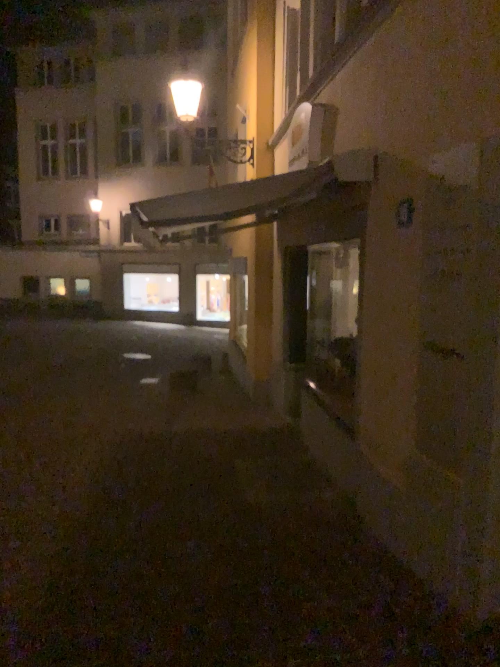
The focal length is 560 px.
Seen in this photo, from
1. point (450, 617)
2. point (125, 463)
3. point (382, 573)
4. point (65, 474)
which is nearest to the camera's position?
point (450, 617)

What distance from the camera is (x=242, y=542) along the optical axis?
140 inches

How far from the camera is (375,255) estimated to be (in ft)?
12.1

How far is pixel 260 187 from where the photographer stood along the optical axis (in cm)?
429

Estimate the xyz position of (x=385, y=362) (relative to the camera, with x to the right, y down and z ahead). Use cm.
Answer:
(89, 24, 366)

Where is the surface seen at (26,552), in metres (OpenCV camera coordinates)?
(-1.36, 1.38, 3.42)

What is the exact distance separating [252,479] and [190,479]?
1.72 ft

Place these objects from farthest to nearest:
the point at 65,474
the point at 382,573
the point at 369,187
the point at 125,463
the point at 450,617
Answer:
the point at 125,463
the point at 65,474
the point at 369,187
the point at 382,573
the point at 450,617

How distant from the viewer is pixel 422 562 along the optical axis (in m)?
3.06

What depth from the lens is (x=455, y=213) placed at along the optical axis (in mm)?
2748

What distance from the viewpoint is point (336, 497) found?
14.1 ft

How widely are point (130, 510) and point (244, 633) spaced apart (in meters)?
1.67

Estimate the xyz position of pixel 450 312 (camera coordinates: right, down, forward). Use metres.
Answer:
(1.02, -0.07, 2.83)

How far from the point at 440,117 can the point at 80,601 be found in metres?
3.09

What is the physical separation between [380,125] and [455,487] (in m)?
2.25

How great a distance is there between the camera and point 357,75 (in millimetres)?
4074

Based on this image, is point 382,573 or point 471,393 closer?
point 471,393

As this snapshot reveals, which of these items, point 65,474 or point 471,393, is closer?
point 471,393

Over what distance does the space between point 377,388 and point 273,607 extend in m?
1.55

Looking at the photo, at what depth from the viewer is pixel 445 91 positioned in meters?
2.80

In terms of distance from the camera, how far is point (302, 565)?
3242mm

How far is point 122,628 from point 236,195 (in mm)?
3037
